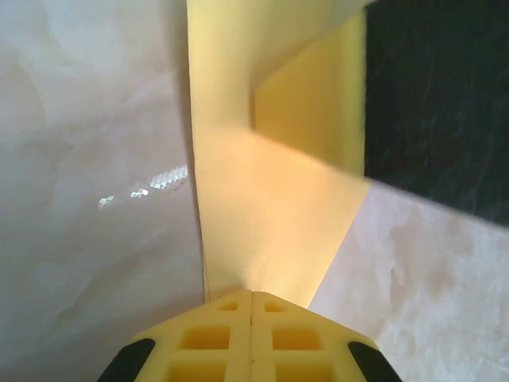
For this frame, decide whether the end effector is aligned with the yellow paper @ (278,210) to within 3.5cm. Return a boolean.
true
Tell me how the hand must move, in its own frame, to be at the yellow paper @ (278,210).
0.9cm right, 2.2cm up, 2.1cm forward
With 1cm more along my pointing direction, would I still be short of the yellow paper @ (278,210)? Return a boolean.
true
